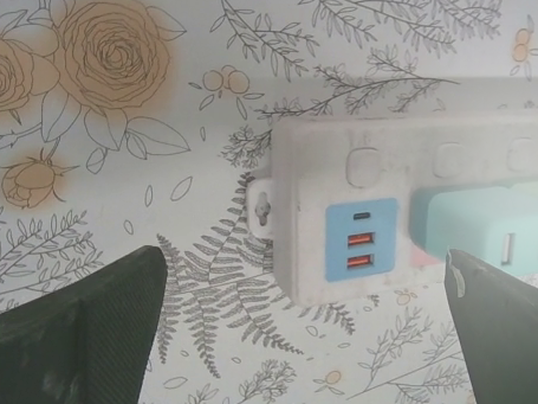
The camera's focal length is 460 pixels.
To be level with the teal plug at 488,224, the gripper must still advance 0.6 inches.
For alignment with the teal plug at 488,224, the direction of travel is right.
